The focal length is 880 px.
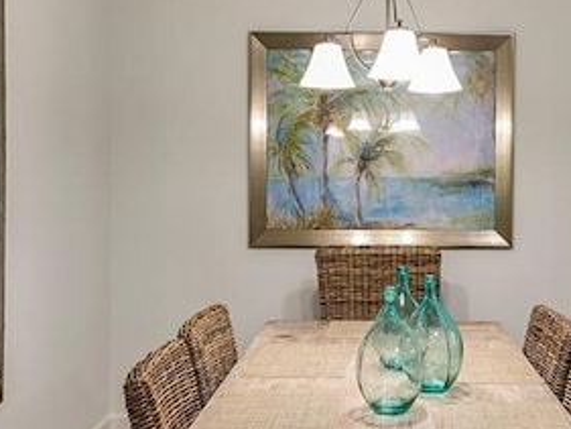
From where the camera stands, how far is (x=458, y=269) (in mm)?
4121

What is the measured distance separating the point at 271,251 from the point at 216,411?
207 cm

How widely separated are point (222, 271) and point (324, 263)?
2.16 ft

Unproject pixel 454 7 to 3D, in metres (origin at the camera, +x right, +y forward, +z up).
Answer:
(0.79, 4.05, 0.98)

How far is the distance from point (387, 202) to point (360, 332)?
3.65 ft

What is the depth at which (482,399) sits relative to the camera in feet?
7.24

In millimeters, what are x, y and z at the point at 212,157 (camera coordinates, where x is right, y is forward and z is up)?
(-340, 4226, 272)

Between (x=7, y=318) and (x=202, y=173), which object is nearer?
(x=7, y=318)

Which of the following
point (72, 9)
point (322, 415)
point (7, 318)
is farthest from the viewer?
point (72, 9)

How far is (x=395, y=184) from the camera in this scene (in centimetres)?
410

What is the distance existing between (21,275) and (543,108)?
2.38 m

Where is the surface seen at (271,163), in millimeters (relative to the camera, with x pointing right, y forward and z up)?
(-63, 4166, 241)

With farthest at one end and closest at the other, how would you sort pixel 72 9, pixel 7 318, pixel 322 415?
pixel 72 9 > pixel 7 318 > pixel 322 415

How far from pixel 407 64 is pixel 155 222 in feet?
7.25

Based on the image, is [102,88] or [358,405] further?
[102,88]

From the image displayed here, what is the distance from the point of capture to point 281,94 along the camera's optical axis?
4.14 metres

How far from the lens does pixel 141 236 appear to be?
14.1ft

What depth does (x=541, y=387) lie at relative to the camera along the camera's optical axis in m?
2.30

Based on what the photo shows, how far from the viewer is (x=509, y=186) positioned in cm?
403

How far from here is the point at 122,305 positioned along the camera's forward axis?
4324 mm

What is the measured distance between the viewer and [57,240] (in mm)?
3641

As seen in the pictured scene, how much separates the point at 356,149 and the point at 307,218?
1.31ft
